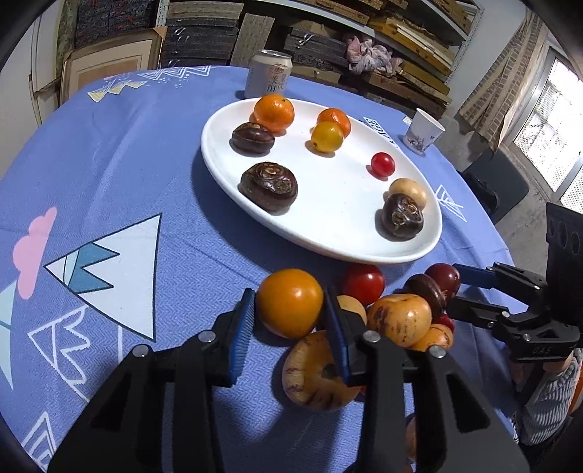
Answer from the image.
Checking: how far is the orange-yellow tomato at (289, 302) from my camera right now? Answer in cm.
10.6 centimetres

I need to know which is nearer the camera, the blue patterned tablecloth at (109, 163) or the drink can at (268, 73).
The blue patterned tablecloth

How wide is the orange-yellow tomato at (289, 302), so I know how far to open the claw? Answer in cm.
3.5 centimetres

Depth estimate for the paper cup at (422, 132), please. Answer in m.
0.357 metres

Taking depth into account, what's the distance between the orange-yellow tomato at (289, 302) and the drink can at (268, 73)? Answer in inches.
12.6 inches

